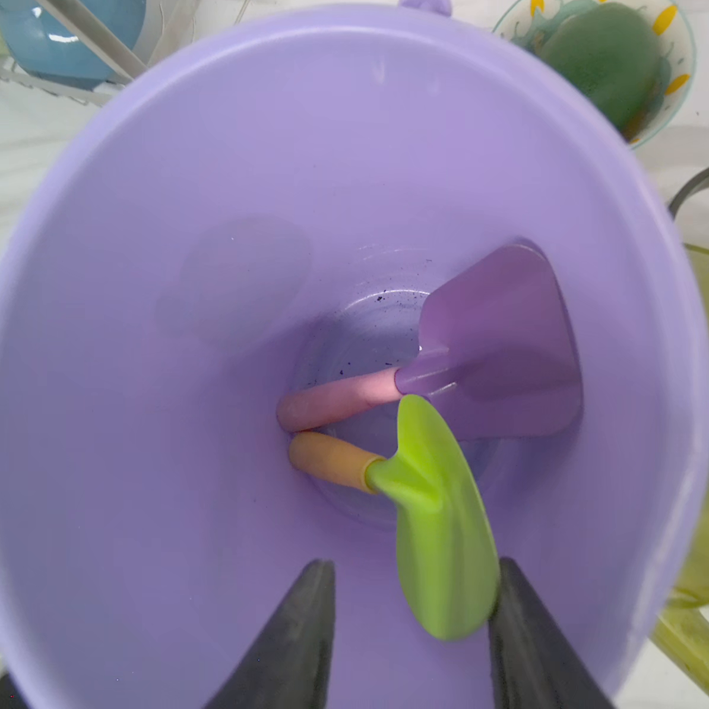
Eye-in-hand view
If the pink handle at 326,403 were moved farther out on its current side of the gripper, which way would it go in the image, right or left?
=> left
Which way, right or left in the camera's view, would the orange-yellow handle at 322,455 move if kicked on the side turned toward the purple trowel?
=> left
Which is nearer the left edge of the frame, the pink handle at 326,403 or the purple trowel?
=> the pink handle
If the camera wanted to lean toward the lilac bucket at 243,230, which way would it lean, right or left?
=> left
